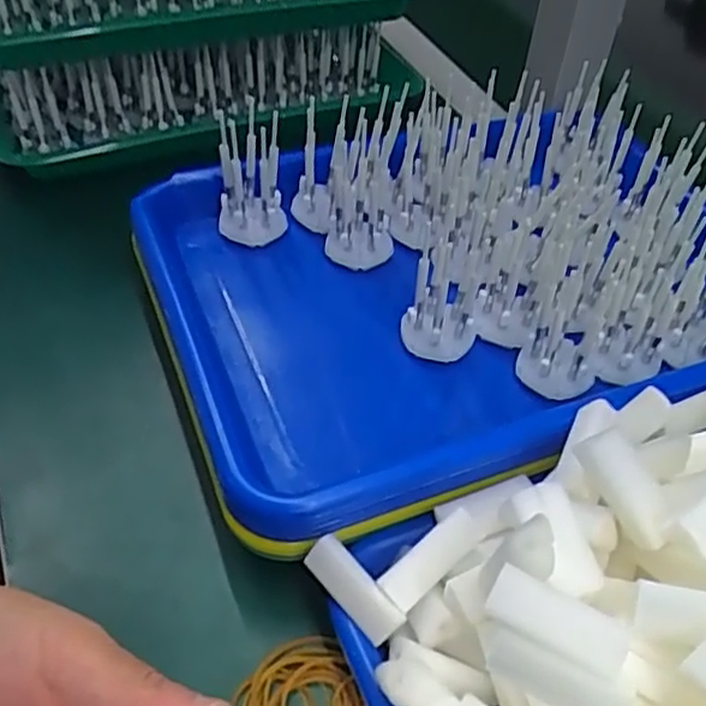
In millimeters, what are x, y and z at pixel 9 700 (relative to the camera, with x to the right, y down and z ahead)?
(-99, 100, 211)

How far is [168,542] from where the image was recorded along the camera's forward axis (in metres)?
0.352

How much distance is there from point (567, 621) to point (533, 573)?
1.8 centimetres

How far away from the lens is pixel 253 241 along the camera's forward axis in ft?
1.445

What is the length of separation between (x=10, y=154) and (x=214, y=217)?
186mm

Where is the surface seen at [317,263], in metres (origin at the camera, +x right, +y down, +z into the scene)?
(-0.020, -0.052, 0.432)

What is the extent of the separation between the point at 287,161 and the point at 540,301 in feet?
0.616

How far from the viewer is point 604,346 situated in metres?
0.370

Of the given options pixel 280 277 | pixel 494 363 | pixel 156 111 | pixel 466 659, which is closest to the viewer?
pixel 466 659

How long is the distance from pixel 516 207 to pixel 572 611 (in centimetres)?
29.4

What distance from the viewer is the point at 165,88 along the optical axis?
1.859 ft

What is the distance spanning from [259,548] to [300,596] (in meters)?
0.028

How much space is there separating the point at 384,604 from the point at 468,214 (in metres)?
0.247

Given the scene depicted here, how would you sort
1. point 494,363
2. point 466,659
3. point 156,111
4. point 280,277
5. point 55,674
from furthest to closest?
point 156,111 > point 280,277 > point 494,363 > point 466,659 > point 55,674

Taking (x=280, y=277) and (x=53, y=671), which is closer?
(x=53, y=671)

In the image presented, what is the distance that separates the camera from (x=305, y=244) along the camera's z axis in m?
0.453

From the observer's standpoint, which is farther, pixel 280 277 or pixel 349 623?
pixel 280 277

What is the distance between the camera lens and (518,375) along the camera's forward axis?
1.215 ft

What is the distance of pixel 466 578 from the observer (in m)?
0.273

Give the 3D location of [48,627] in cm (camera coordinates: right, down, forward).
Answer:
(-9.0, 8.1, 21.7)

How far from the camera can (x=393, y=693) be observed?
0.257 m

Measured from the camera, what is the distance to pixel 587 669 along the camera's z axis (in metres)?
0.219

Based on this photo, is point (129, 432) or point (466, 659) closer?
point (466, 659)
